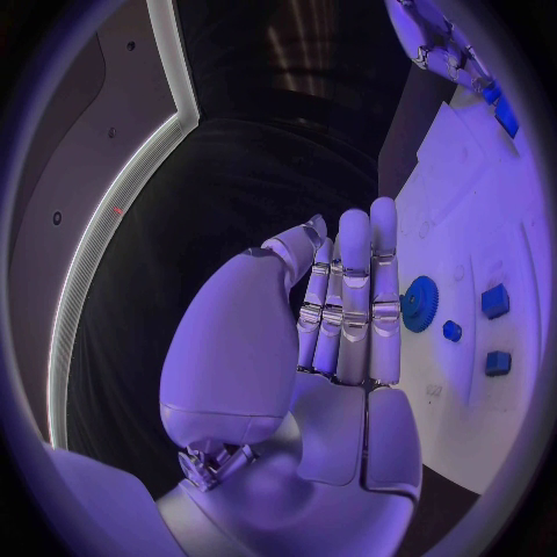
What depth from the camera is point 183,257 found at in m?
0.744

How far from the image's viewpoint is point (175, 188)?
86.1 centimetres

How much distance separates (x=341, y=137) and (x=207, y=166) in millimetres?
942

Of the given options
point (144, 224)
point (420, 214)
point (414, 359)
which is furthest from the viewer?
point (144, 224)

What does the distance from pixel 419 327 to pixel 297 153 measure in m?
1.033

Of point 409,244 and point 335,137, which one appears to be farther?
point 335,137

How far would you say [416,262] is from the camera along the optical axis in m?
0.192

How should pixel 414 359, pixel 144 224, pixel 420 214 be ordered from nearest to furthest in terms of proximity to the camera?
1. pixel 414 359
2. pixel 420 214
3. pixel 144 224

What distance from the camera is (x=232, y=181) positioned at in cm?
86.0

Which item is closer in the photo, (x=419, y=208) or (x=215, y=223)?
(x=419, y=208)

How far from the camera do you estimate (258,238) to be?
30.60 inches

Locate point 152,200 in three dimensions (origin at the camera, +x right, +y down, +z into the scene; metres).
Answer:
(-0.907, -0.442, 0.846)

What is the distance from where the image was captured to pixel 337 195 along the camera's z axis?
0.846 m

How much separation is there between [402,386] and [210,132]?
59.63 inches

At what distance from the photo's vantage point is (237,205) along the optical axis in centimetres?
82.0

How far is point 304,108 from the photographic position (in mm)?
837

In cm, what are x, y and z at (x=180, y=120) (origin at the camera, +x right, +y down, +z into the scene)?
(-86.5, -108.5, 92.9)

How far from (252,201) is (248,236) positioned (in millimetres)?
176

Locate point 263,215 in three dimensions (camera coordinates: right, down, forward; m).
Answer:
(-0.093, -0.267, 0.809)

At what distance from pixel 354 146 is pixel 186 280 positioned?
1.274 meters

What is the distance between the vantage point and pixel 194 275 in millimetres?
724

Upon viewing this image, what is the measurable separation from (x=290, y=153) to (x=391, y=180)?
731 millimetres

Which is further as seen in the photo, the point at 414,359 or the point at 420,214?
the point at 420,214
